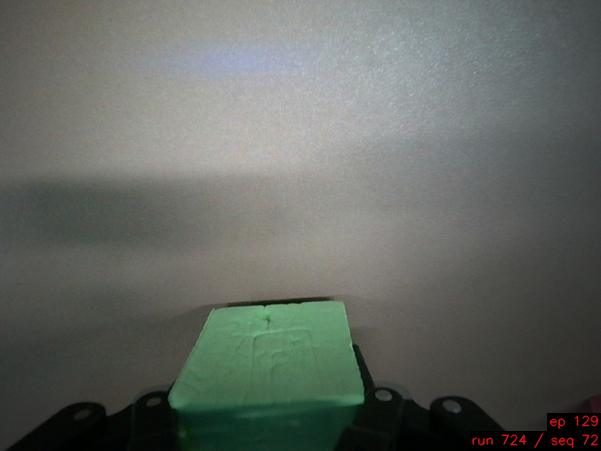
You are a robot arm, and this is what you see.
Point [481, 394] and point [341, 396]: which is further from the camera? point [481, 394]
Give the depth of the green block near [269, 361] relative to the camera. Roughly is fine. 5 inches
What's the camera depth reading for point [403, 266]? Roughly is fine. 7 inches
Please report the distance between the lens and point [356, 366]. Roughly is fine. 5 inches
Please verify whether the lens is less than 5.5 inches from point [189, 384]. yep
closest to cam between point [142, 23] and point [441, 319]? point [142, 23]
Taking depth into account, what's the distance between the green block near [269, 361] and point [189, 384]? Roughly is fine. 1 inch
